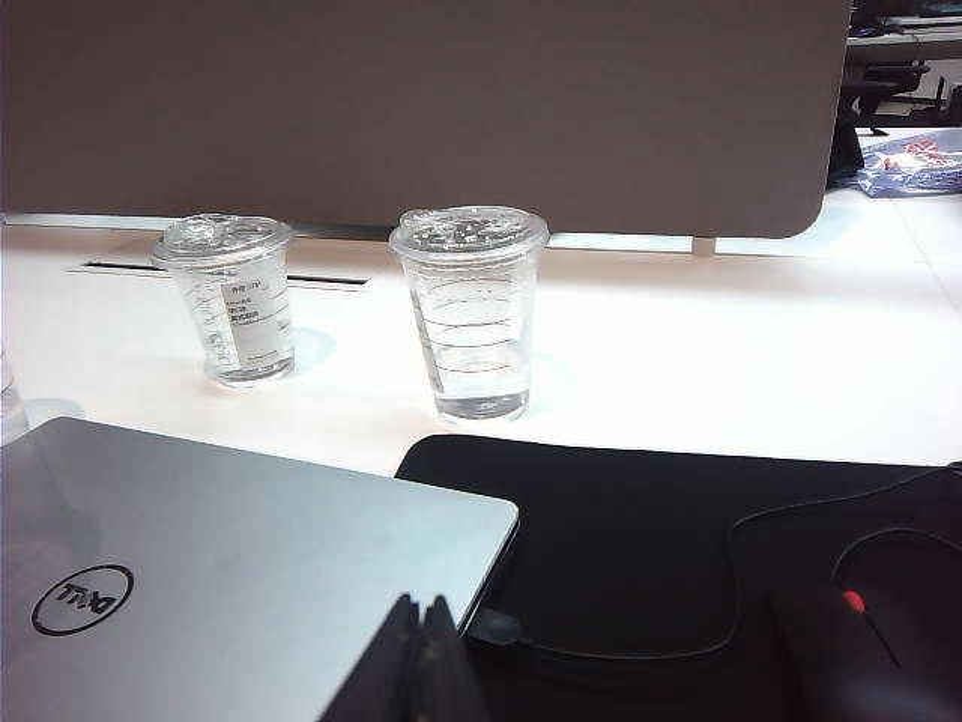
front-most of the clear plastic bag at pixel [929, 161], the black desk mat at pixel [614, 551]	the black desk mat
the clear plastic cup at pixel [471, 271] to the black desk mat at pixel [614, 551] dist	16.4 cm
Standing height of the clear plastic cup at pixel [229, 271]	11.0 cm
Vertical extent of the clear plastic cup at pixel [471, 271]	12.6 cm
